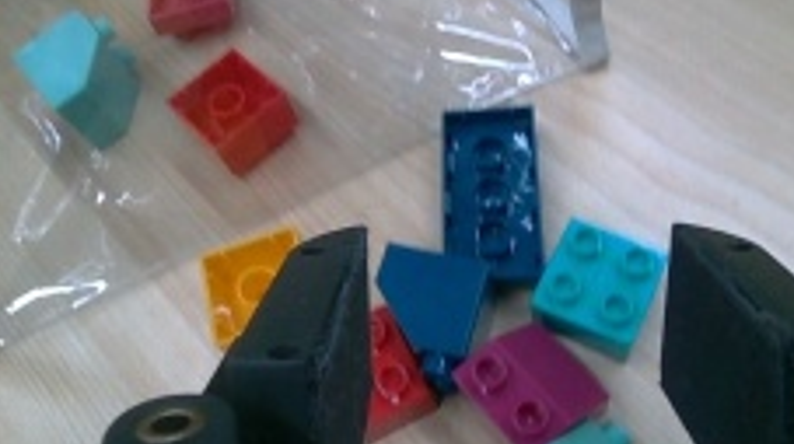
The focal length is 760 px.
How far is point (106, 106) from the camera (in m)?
0.275
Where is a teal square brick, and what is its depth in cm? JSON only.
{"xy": [599, 284], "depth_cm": 22.2}
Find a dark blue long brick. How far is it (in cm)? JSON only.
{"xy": [487, 194], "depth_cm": 25.1}
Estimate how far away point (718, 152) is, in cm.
25.9
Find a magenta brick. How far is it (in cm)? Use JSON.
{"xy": [529, 389], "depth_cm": 20.1}
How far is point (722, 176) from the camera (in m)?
0.255
